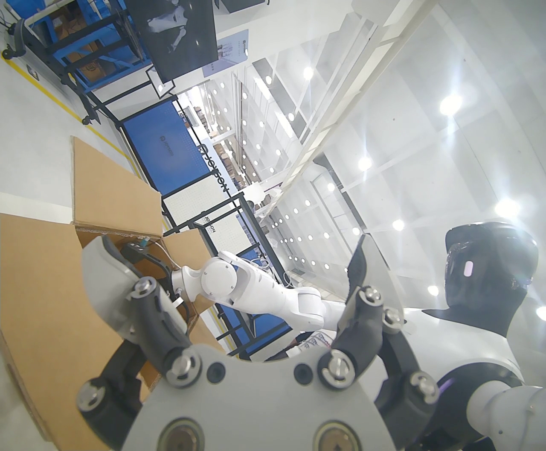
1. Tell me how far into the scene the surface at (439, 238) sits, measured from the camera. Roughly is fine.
402 cm
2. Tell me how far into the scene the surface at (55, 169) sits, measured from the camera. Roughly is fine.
140 cm
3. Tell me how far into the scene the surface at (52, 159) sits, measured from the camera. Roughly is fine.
142 cm
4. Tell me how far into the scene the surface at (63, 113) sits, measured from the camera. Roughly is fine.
183 cm
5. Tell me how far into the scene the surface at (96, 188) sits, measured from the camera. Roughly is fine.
29 cm
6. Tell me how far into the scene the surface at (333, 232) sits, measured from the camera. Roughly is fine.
639 cm
